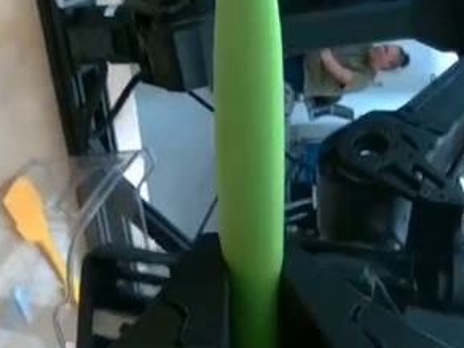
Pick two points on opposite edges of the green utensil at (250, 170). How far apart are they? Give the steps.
Physical size ≈ 1.1 cm
Opposite edges: (219, 171), (283, 169)
Apparent size = √((283 − 219)² + (171 − 169)²) = 64 px
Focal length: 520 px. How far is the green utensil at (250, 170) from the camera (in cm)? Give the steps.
Depth = focal length × physical size ÷ apparent size = 520 × 1.1 ÷ 64 = 8.9 cm
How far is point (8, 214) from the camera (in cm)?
44.0
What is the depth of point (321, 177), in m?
0.290
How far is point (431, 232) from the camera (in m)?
0.249
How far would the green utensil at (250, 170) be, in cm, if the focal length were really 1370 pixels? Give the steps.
Depth = focal length × physical size ÷ apparent size = 1370 × 1.1 ÷ 64 = 23.5 cm
